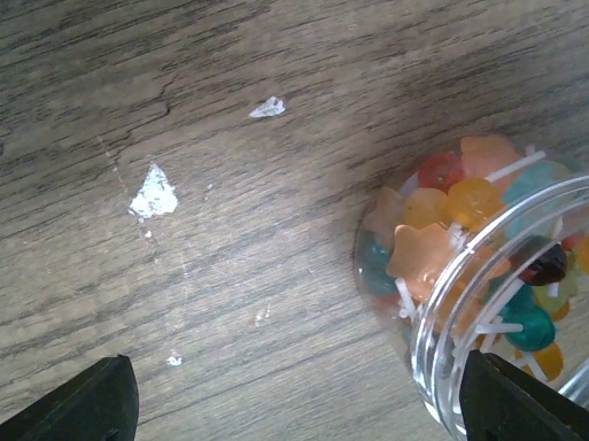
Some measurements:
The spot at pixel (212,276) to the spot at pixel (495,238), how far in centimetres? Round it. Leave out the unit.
9
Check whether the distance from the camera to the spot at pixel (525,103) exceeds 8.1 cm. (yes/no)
yes
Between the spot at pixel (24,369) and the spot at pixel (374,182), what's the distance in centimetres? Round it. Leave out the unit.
13
